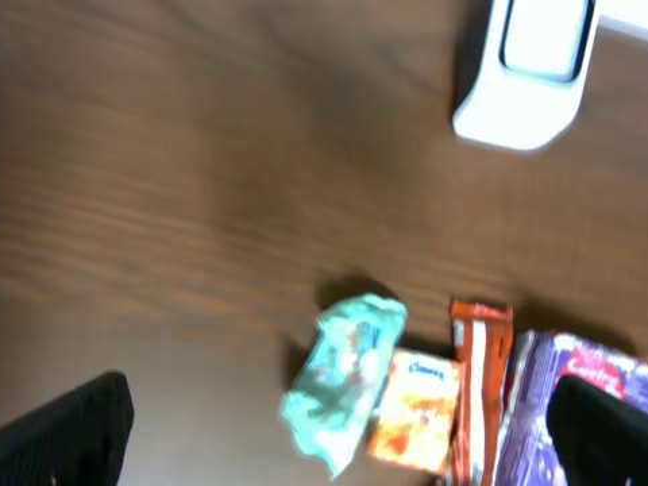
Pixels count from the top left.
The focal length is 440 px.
**Question:** If the wrist camera were aimed at the white barcode scanner, which way should it pan to aim at the teal packet seen at 331,397, right or left?
**Answer:** left

**Question:** One person says the white barcode scanner is left of the orange packet seen at 409,444 in the camera view; another says right. Which word did the mistaken person use: left or right?
**Answer:** left

